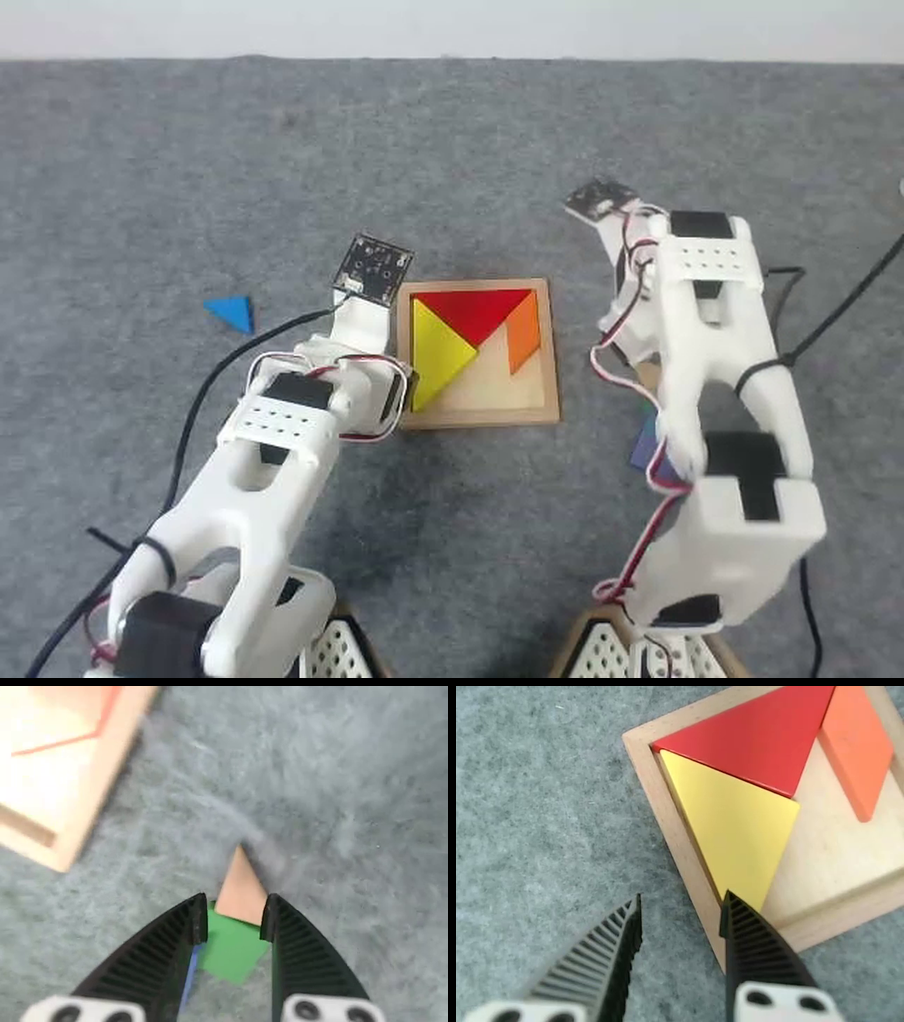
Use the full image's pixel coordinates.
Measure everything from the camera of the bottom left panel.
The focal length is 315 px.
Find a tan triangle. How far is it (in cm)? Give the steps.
Position in the image: (240, 884)
Edge pixels: (225, 877), (265, 891)
Size in the image = sqrt((265 - 225)^2 + (891 - 877)^2) = 42 px
Actual size ≈ 2.1 cm
Distance = focal length * actual size / size in the image = 315 * 2.1 / 42 = 15.8 cm
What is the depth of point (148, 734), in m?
0.125
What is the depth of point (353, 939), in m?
0.170
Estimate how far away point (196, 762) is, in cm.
13.0
